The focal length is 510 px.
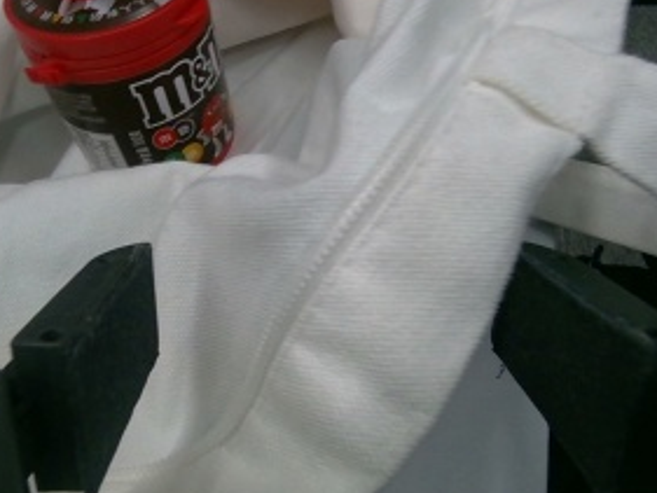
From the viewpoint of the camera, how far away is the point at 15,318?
114 millimetres

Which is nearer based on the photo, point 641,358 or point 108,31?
point 641,358

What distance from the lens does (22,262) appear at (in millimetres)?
120

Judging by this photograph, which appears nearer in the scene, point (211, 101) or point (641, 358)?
point (641, 358)

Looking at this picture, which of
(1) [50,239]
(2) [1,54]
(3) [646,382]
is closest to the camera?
(3) [646,382]

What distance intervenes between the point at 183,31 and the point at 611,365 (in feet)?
0.473

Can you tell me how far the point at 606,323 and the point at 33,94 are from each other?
221mm

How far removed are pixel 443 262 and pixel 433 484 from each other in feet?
0.282

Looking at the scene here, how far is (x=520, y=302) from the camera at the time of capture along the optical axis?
9.1 centimetres

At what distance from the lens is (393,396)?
3.23 inches

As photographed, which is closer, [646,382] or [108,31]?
[646,382]

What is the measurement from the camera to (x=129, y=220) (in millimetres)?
126

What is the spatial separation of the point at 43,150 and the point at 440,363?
20.2 centimetres

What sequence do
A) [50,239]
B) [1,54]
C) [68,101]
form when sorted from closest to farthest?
[50,239], [68,101], [1,54]

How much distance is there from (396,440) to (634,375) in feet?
0.113

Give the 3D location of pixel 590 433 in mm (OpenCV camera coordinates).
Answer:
(36, 26, 74)

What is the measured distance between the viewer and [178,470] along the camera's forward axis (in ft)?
0.306

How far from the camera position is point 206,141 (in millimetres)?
191

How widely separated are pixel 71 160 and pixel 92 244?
0.108m

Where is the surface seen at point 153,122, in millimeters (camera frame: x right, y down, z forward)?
(-60, -43, 169)

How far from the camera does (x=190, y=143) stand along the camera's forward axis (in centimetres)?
18.5

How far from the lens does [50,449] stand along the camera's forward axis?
0.065m

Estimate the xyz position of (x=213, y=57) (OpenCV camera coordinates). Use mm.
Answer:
(-41, -68, 178)
